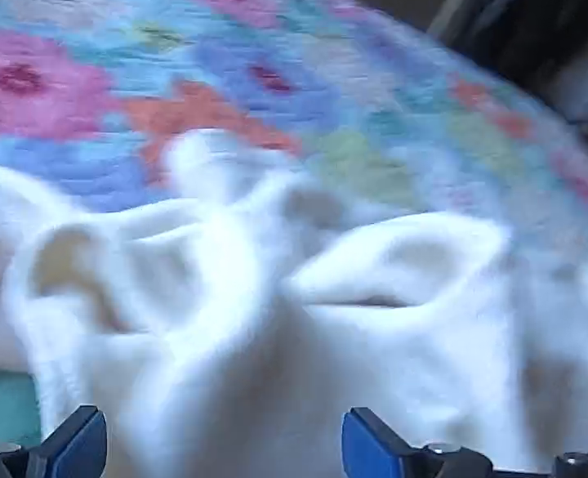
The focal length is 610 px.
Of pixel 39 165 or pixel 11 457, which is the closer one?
pixel 11 457

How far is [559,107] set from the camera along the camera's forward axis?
4.450ft

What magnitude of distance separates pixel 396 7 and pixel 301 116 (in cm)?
97.5

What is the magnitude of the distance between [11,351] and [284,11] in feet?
2.058

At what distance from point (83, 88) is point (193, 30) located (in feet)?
0.639

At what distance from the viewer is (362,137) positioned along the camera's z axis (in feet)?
1.962

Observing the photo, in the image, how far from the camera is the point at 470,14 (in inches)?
49.19

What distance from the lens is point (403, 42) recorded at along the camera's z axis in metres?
0.916

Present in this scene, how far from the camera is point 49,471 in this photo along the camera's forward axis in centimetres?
9.3

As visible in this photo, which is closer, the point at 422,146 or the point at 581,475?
the point at 581,475

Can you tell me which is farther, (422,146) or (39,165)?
(422,146)

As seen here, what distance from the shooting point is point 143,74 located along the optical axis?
1.636 feet

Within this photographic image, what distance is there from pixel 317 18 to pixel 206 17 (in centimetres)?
21.9

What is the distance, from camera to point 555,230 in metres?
0.701

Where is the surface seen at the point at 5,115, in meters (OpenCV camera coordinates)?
(-0.199, -0.090, 0.388)

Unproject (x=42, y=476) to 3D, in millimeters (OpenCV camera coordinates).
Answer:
(-42, 40, 90)

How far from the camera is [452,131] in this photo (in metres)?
0.738

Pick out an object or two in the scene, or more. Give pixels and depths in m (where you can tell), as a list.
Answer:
- flowered quilt (14,81): 0.423 m
- cream fleece garment (260,327)
